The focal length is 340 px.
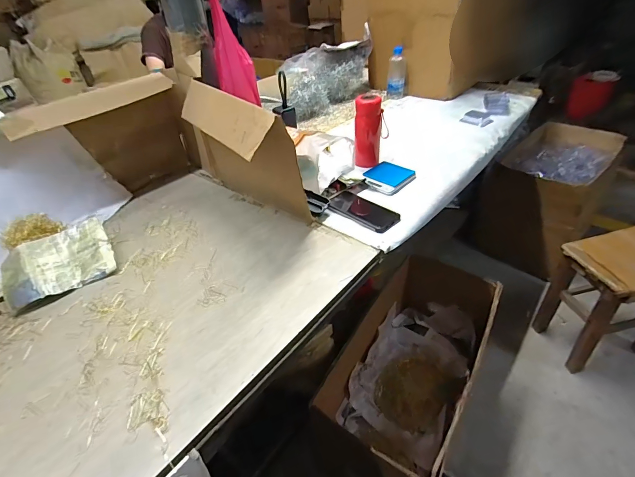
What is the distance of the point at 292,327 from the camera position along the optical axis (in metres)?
0.527

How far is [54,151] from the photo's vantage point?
2.505ft

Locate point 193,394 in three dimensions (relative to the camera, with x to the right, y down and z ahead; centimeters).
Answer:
(-16.9, 21.3, 45.9)

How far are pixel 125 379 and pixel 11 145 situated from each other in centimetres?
58.8

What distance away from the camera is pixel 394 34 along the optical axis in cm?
137.1

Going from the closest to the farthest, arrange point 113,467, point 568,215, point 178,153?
1. point 113,467
2. point 178,153
3. point 568,215

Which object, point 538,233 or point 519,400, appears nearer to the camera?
point 519,400

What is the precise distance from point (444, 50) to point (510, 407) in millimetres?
1295

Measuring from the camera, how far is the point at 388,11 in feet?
4.378

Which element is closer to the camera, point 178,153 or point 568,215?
point 178,153

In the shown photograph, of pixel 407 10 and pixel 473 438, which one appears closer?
pixel 473 438

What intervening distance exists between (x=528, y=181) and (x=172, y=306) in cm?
143.9

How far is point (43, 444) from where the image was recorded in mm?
425

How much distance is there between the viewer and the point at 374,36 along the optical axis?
1.441m

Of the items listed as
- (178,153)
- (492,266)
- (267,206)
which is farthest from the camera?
(492,266)

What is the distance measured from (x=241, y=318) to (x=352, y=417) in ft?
2.160

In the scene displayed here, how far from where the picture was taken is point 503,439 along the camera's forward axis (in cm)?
105.1

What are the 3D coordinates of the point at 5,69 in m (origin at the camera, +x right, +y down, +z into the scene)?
(-1.613, -0.876, 1.742)

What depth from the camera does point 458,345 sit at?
1135mm

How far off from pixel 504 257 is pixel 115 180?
1612 mm

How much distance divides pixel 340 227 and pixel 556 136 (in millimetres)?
1748

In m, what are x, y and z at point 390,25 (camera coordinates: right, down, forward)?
(0.295, -0.861, 1.362)

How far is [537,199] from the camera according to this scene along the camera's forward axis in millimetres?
1413
